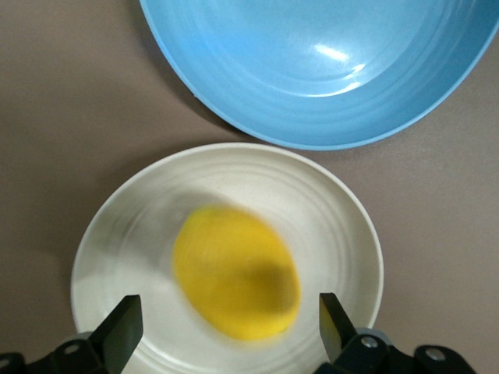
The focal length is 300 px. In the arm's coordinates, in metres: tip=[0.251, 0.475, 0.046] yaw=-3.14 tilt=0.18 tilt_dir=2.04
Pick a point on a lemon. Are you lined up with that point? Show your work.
Lemon: at (238, 273)
Going straight down, the gripper lands at: (230, 263)
Error right in the picture ≈ 0.005 m
Error up in the picture ≈ -0.007 m
Picture right, in the arm's axes = (cos(yaw), sin(yaw)) = (cos(-3.14), sin(-3.14)) = (-1.000, -0.002)
Picture up, in the arm's axes = (-sin(yaw), cos(yaw)) = (0.002, -1.000)
Move = error right × picture right + error up × picture up = 0.005 × (-1.000, -0.002) + (-0.007) × (0.002, -1.000) = (-0.005, 0.007) m
New position = tip + move = (0.251, 0.475) + (-0.005, 0.007) = (0.246, 0.482) m
Distance to move = √((-0.005)² + 0.007²) = 0.009 m
Lined up (within 0.02 m)? 0.009 < 0.02, so yes
